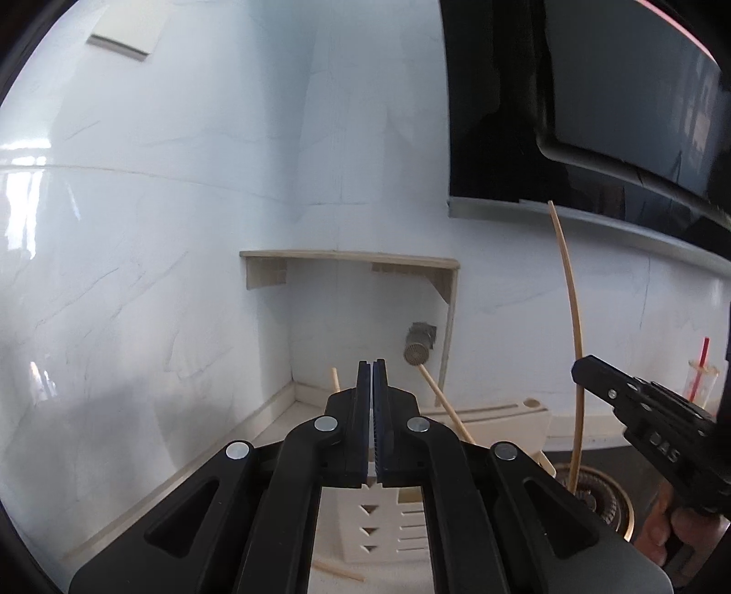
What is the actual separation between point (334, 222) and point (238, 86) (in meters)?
0.281

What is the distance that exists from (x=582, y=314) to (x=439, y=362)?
26.9 centimetres

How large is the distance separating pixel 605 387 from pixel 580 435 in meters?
0.037

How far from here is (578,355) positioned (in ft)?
0.503

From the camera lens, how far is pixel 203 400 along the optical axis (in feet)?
1.004

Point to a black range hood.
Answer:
(594, 114)

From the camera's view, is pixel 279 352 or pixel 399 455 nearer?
pixel 399 455

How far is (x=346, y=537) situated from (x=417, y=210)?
0.442 meters

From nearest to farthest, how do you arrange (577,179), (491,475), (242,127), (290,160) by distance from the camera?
(491,475) → (577,179) → (242,127) → (290,160)

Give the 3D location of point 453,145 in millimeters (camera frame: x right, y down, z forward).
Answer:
(103, -192, 298)

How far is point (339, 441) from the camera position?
0.077 meters

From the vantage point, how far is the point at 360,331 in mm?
486

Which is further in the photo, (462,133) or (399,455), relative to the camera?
(462,133)

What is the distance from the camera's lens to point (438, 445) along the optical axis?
0.233ft

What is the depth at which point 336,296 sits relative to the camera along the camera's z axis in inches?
19.10

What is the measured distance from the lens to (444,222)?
16.52 inches

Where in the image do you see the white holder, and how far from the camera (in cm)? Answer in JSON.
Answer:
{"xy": [384, 526], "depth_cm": 18.3}

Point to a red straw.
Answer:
(703, 353)

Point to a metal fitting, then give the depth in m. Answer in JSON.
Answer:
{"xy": [418, 345], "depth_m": 0.435}

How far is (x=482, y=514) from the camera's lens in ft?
0.147

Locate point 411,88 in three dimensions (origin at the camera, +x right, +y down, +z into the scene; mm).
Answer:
(72, -374, 386)

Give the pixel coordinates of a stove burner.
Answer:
(603, 494)
